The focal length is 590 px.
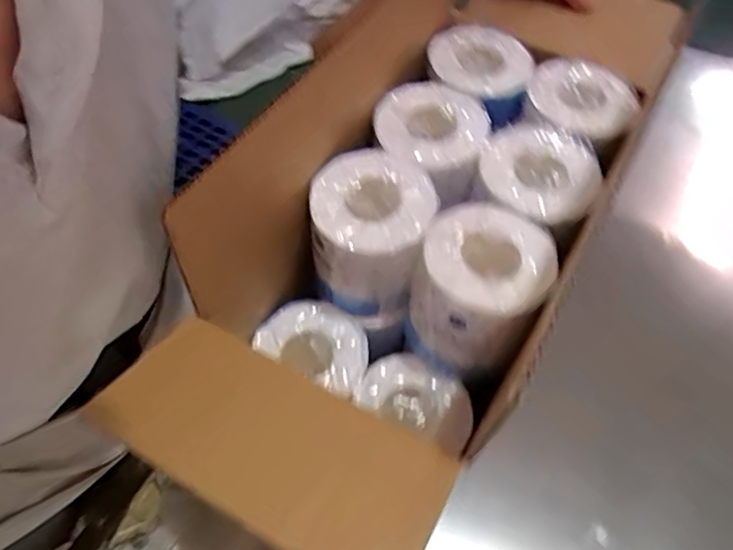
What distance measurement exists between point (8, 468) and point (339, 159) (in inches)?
12.78

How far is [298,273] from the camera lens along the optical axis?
514 millimetres

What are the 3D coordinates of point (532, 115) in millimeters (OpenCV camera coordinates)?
(143, -137, 508)

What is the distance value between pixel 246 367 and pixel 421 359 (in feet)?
0.553

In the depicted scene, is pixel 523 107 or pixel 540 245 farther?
pixel 523 107

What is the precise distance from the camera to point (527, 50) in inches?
21.83

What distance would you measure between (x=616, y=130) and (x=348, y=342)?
290 mm

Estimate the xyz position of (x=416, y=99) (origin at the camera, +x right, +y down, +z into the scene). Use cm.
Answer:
(4.3, -15.0, 50.8)

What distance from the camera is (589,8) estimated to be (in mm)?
563

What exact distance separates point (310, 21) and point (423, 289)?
176.7cm

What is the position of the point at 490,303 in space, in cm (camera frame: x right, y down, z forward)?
(8.2, 1.9, 39.4)

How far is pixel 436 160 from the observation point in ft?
1.566

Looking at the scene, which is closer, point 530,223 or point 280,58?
point 530,223

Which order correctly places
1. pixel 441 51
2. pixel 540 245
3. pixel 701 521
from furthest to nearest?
pixel 701 521
pixel 441 51
pixel 540 245

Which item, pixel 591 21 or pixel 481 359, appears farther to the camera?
pixel 591 21

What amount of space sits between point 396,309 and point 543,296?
14.5 cm

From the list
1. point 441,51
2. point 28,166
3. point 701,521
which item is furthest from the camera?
point 701,521

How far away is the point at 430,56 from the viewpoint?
0.541 m

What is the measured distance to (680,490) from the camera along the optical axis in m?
0.761

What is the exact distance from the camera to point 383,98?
0.504 metres

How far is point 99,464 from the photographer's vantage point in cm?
46.5

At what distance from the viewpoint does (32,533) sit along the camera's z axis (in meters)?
0.470

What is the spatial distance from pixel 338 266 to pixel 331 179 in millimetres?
67
